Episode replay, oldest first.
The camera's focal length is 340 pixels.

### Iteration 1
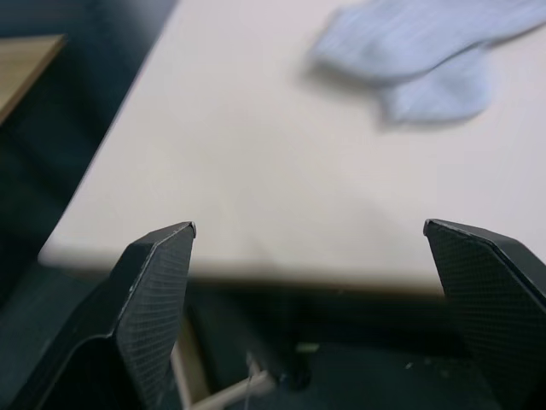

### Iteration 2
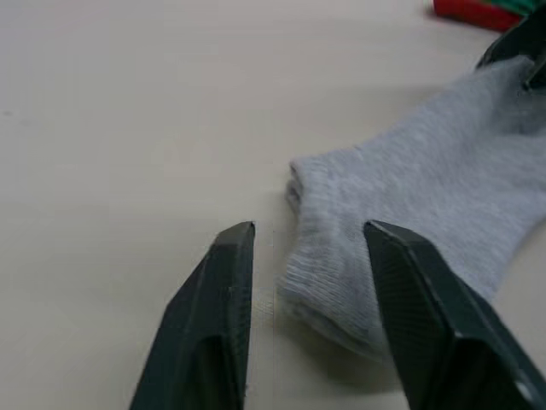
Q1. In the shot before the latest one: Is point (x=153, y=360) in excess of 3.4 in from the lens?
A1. Nope

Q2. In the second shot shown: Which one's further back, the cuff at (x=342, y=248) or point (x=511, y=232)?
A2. Point (x=511, y=232)

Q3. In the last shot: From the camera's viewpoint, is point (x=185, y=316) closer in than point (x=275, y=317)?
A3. Yep

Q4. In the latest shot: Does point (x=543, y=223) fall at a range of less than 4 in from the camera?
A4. Nope

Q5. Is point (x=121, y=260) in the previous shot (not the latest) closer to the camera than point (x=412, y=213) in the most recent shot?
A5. Yep

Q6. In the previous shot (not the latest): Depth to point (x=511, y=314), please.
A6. 2.6 in

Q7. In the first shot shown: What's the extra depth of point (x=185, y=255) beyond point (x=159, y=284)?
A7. 0.9 in

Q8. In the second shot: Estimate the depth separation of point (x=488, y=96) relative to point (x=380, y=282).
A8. 3.5 in

